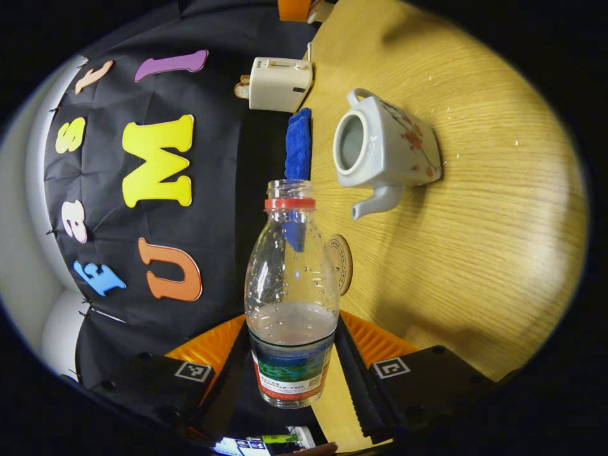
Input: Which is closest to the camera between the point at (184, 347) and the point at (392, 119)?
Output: The point at (184, 347) and the point at (392, 119) differ in depth, and the closer of them is the point at (184, 347).
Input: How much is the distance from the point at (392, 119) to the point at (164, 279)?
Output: Measured in 3D, the distance from the point at (392, 119) to the point at (164, 279) is 83.6 cm.
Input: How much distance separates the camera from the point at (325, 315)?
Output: The point at (325, 315) sits 10.0 cm from the camera.
